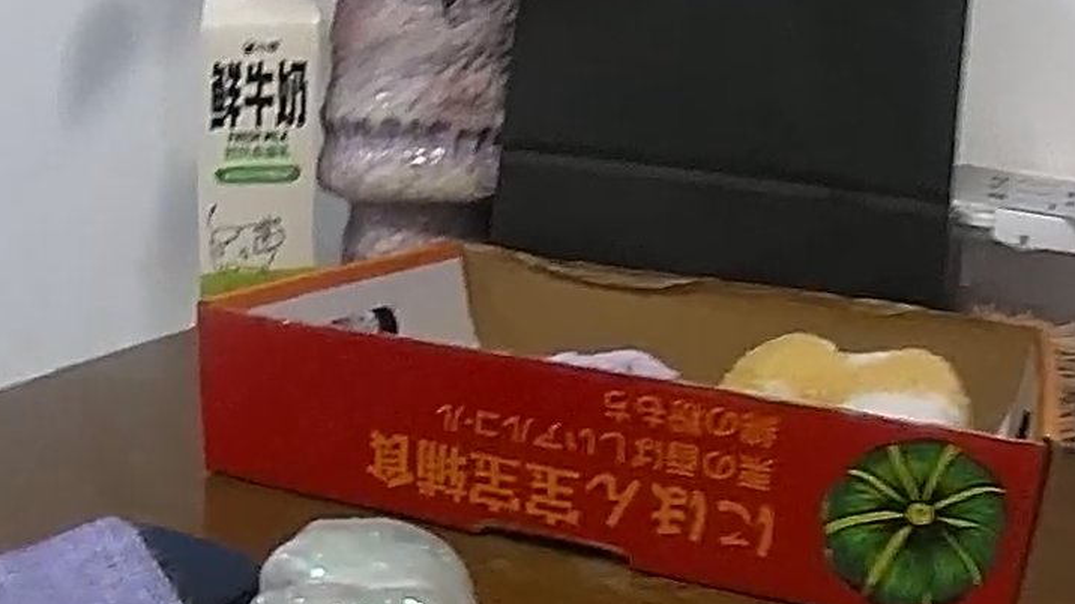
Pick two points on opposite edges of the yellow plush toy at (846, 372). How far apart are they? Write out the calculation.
Real span ≈ 9.4 cm
Opposite edges: (743, 355), (965, 393)
Apparent span = √((965 − 743)² + (393 − 355)²) = 225 px
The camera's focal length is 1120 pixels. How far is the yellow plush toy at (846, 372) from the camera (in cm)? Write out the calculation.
Distance from the camera = focal length × real span / apparent span = 1120 × 9.4 / 225 = 46.8 cm
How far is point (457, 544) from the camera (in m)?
0.40
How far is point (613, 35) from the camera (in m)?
0.59
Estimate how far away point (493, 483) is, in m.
0.40
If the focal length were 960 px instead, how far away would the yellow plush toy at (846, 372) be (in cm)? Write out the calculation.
Distance from the camera = focal length × real span / apparent span = 960 × 9.4 / 225 = 40.1 cm
